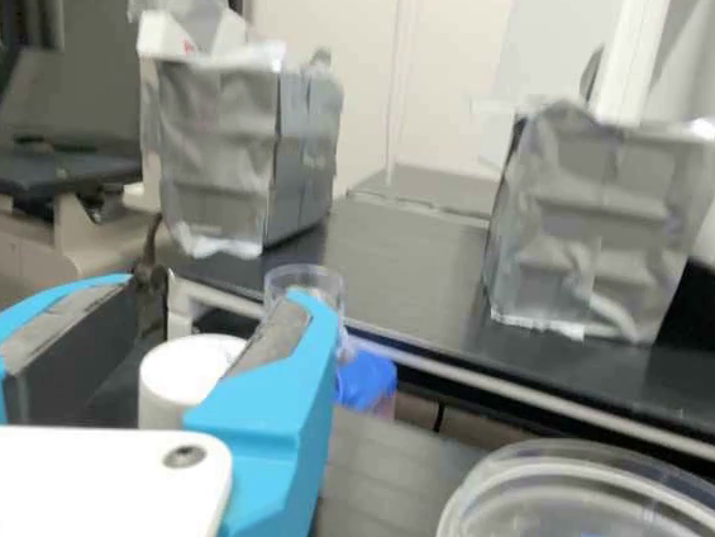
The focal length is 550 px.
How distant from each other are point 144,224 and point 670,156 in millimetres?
381

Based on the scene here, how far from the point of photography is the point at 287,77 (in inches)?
13.32

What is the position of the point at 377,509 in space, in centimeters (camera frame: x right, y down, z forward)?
(0.6, 6.8, 15.8)

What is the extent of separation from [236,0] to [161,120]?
906 millimetres

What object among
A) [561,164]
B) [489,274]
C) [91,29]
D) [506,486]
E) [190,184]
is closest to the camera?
[506,486]

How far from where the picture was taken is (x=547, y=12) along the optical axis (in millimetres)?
458

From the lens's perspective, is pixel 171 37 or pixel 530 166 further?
pixel 171 37

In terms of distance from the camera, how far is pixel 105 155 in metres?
0.461

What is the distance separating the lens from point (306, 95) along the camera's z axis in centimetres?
36.6

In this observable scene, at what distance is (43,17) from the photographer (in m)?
0.403

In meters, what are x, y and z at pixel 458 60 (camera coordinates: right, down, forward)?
(0.199, -0.411, 1.079)

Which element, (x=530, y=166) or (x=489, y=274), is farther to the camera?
(x=489, y=274)

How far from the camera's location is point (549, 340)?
0.291m

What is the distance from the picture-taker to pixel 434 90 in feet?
3.649

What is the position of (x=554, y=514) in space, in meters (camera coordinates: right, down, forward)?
(0.057, 0.071, 0.161)

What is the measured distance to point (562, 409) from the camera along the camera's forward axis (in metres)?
0.248

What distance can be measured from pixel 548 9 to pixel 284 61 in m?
0.252

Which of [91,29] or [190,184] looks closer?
[190,184]

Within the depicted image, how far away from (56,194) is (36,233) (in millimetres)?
72

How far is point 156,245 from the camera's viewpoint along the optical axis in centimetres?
45.4

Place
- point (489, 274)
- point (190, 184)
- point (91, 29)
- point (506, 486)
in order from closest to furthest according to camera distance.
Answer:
point (506, 486)
point (489, 274)
point (190, 184)
point (91, 29)

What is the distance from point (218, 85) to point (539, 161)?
198 mm

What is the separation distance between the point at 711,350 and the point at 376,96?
37.15 inches
